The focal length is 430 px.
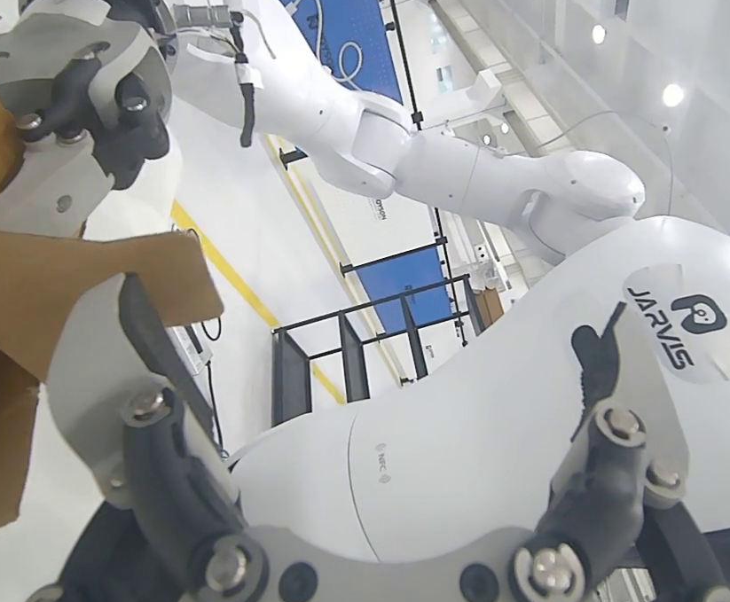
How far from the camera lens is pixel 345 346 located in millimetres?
2130

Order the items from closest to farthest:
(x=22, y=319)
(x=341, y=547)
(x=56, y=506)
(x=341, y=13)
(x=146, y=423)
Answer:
(x=146, y=423)
(x=22, y=319)
(x=56, y=506)
(x=341, y=547)
(x=341, y=13)

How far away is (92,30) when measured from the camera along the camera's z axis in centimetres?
16.8

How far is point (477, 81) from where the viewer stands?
5654mm

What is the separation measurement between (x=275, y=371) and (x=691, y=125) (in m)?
4.585

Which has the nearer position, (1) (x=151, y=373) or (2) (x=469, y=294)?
(1) (x=151, y=373)

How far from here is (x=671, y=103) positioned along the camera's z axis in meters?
3.933

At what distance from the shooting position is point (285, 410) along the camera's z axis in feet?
6.857

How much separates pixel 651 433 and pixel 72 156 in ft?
0.577

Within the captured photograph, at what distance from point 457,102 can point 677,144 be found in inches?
109.37

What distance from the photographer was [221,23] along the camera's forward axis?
0.734ft

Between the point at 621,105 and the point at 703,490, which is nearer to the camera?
the point at 703,490

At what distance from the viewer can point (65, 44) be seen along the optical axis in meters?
0.161

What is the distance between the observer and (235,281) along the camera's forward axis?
6.777 ft

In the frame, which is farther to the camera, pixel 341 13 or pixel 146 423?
pixel 341 13

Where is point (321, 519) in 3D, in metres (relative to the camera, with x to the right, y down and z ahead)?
(-0.044, 0.220, 0.436)

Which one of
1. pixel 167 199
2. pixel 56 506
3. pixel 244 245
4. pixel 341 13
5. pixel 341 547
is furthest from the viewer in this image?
pixel 341 13

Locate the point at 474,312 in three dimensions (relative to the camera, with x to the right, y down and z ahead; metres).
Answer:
(0.522, 0.055, 1.997)

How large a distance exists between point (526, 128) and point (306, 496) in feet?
19.526

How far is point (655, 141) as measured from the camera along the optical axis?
4.199 metres

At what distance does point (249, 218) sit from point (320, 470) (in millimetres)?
2205

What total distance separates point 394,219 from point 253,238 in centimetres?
174.4

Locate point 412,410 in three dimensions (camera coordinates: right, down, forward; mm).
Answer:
(50, 114, 443)
